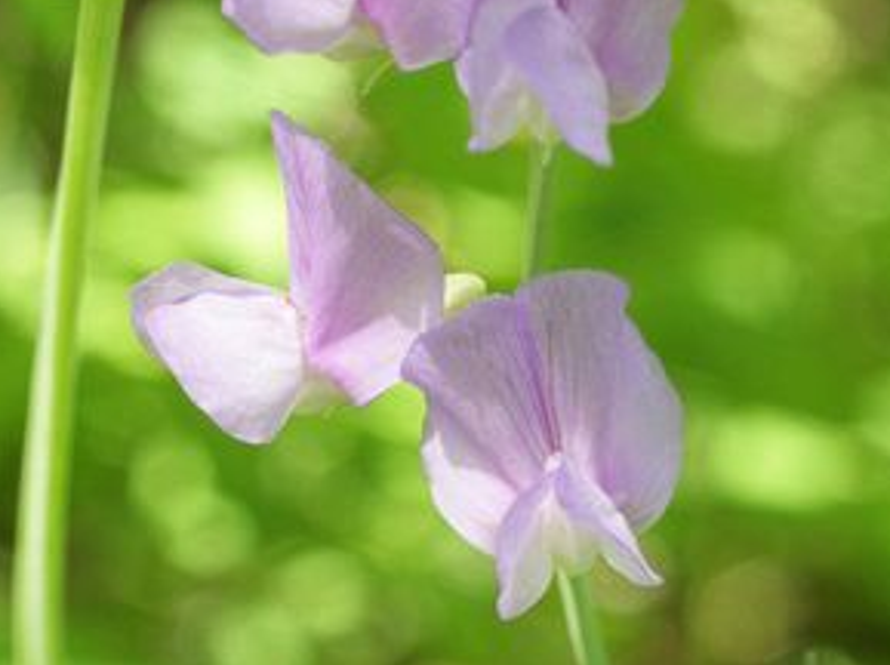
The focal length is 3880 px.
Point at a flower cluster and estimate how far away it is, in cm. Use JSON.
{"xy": [521, 63], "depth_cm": 25.4}
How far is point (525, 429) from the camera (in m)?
0.261
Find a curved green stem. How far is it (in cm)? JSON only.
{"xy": [53, 509], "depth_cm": 28.6}
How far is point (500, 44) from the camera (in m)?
0.256
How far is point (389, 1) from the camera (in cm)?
26.3
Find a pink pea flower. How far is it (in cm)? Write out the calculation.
Location: (549, 432)
Opposite edges: (528, 284), (568, 571)
Span in the image = √((568 − 528)² + (571 − 284)²) = 290 px
Physical span ≈ 1.9 cm
Distance = focal length × physical span ÷ span in the image = 3880 × 1.9 ÷ 290 = 25.4 cm
